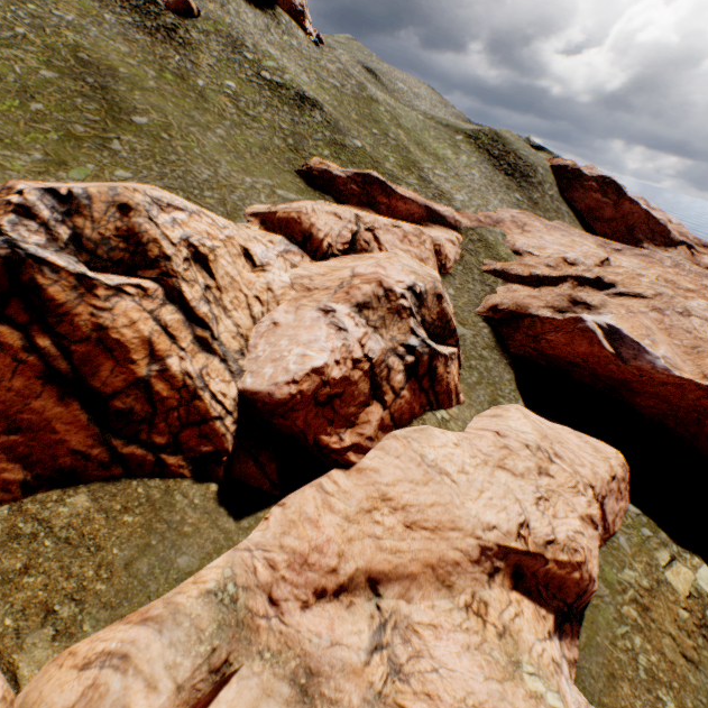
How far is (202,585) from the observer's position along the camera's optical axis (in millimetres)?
12489

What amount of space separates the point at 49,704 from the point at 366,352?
619 inches

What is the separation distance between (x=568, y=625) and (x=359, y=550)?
10.9 metres

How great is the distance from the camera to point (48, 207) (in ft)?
46.4

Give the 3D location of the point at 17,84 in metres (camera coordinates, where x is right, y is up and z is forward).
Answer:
(-23.45, 18.74, 24.97)

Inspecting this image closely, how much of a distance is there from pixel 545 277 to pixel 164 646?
39.3 m

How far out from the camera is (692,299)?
4305 cm

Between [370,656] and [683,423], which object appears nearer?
[370,656]

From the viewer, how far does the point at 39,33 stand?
1158 inches

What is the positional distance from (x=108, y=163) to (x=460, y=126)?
6218cm

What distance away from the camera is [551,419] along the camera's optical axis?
26.6 meters

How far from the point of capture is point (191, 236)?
55.4 feet

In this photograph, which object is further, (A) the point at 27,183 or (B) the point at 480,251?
(B) the point at 480,251

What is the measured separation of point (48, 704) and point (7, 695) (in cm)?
153

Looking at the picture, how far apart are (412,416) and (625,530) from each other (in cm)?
1652

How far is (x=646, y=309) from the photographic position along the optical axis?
32246 millimetres

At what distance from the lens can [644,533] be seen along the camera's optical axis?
23.6m

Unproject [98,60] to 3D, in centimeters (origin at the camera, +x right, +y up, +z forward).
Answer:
(-2173, 2495, 3050)

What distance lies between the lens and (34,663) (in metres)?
10.6

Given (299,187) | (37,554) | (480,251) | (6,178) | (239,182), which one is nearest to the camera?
(37,554)

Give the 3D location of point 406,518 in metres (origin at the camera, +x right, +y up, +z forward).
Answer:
(2.34, -7.34, 15.94)

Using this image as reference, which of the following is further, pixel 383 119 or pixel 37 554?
pixel 383 119

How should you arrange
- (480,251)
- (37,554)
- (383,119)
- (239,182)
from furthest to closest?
1. (383,119)
2. (480,251)
3. (239,182)
4. (37,554)
